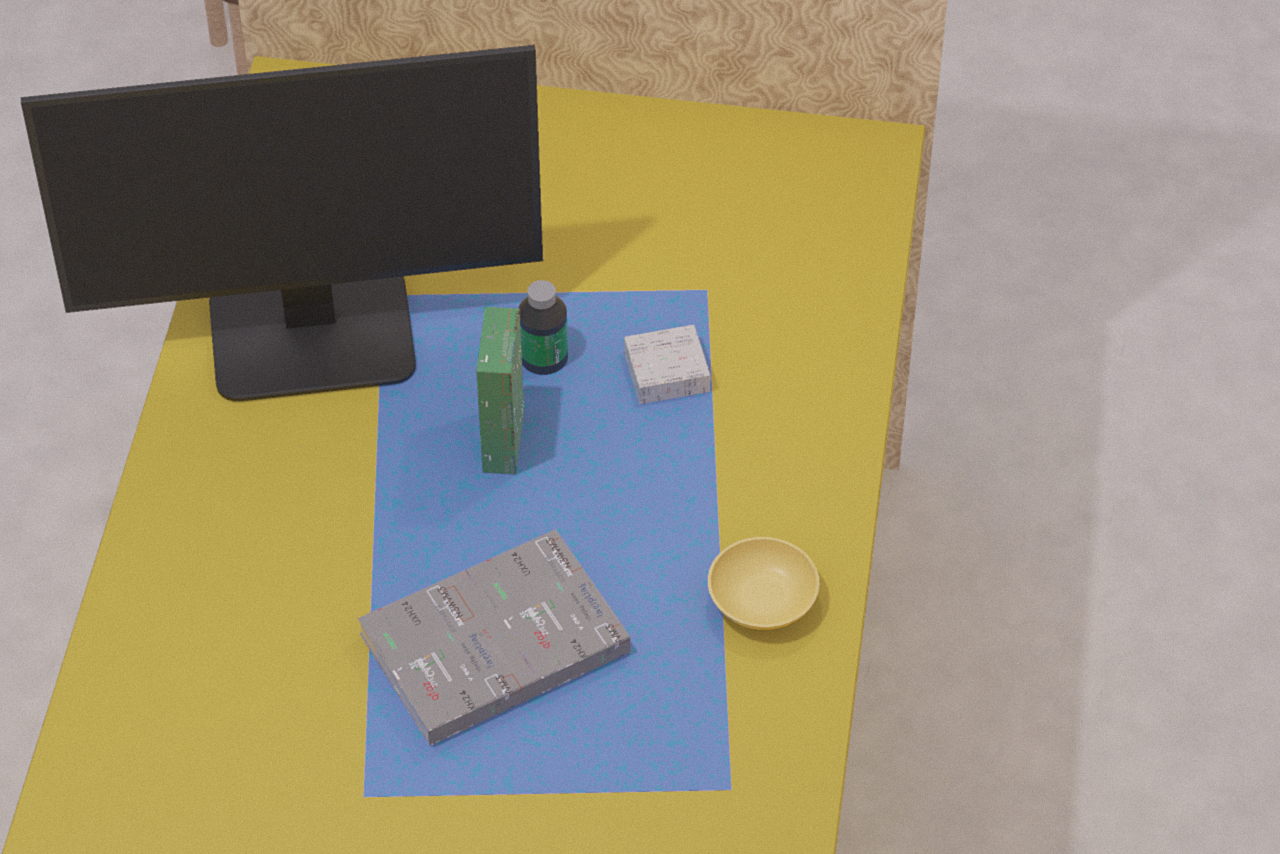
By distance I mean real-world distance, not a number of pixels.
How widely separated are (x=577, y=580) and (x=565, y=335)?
1.041 ft

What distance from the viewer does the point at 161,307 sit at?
440.4cm

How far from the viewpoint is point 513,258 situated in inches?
135.98

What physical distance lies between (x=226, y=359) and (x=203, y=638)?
0.367 metres

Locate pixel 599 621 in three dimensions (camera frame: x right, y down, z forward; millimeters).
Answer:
(-41, 199, 3231)

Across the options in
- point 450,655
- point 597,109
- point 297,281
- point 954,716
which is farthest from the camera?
point 954,716

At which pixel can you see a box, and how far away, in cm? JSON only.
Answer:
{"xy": [667, 364], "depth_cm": 344.5}

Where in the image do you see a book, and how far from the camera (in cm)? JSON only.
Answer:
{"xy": [493, 636], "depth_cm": 322.0}

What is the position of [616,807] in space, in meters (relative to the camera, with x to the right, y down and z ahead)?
(-0.023, 0.376, 3.123)

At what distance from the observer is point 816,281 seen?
11.685 ft

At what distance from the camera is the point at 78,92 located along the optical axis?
3.176 m

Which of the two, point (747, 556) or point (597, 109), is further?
point (597, 109)

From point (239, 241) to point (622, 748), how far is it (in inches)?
27.25

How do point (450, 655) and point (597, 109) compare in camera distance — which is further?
point (597, 109)

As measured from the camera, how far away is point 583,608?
3242 millimetres

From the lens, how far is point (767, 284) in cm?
355.9

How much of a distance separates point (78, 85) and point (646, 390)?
157.4 cm

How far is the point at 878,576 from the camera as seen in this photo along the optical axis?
4.111m

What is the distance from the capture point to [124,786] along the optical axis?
10.298 ft
